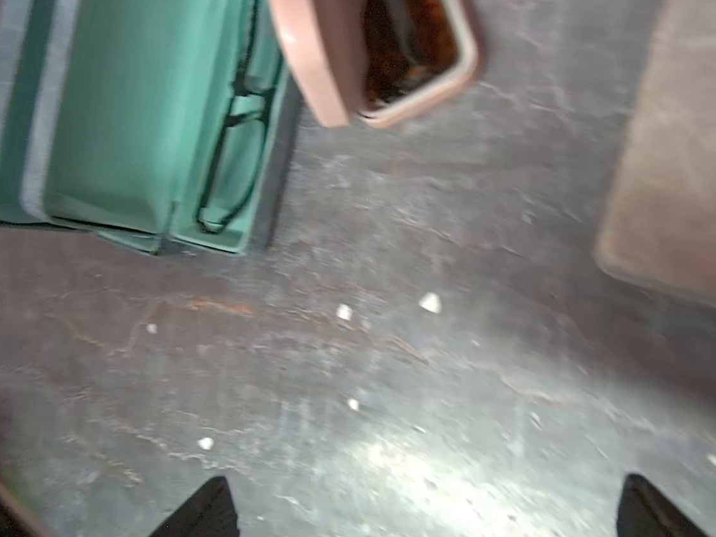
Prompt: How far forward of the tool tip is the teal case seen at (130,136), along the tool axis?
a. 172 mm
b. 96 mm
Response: a

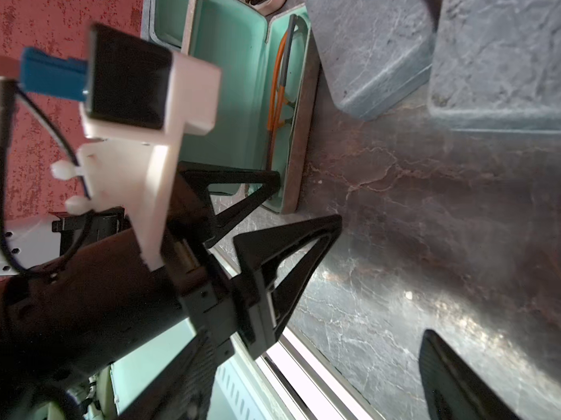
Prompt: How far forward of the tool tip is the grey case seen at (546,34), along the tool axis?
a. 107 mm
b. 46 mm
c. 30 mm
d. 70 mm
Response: b

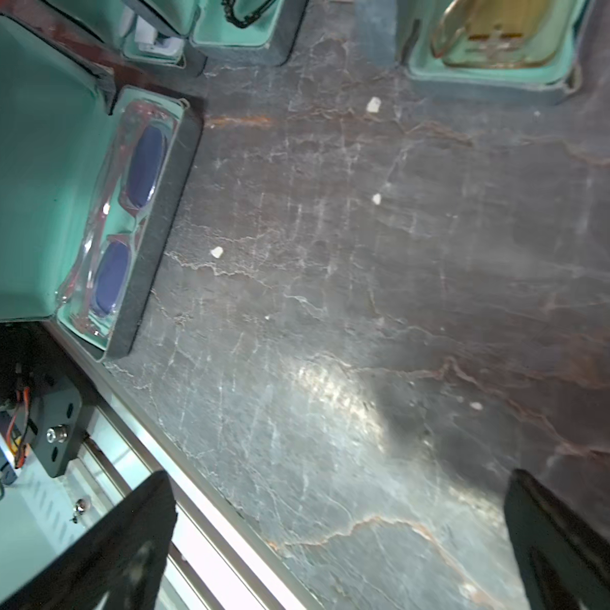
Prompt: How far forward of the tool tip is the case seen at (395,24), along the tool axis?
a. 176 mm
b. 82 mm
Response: b

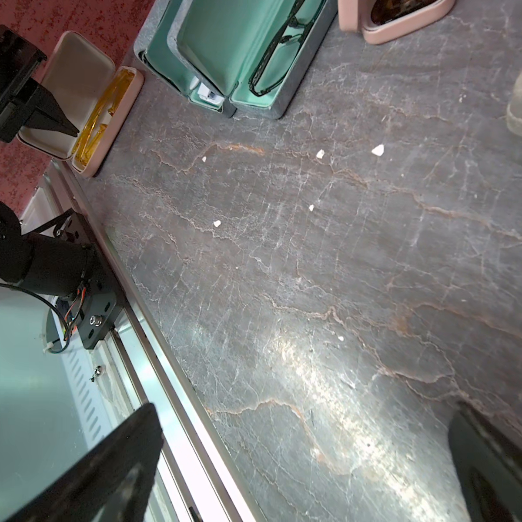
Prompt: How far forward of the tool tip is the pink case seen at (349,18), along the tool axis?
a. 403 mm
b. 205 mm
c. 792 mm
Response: b

